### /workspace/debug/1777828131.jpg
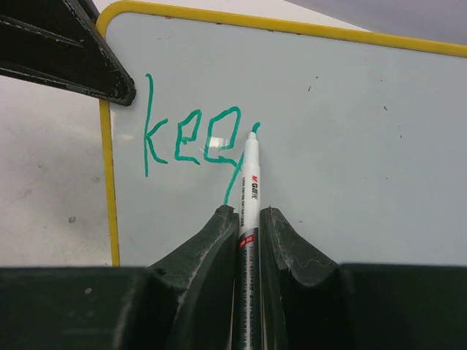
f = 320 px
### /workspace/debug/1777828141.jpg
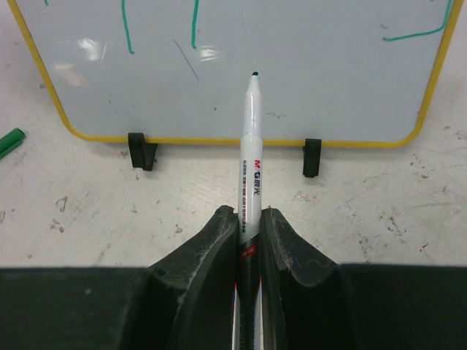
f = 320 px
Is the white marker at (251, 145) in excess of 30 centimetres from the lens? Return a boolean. False
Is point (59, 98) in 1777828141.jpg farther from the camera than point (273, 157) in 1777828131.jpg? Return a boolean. True
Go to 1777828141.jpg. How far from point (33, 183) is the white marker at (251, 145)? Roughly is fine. 27 centimetres
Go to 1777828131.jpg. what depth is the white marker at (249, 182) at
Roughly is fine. 15 centimetres
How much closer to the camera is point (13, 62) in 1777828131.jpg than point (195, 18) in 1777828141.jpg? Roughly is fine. 5 centimetres
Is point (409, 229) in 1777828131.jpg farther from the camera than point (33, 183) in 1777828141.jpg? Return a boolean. False
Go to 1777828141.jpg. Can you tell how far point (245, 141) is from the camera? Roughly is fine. 14 centimetres
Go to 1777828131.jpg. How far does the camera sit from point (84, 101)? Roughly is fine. 40 centimetres
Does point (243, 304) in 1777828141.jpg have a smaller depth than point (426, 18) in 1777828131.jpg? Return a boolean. True
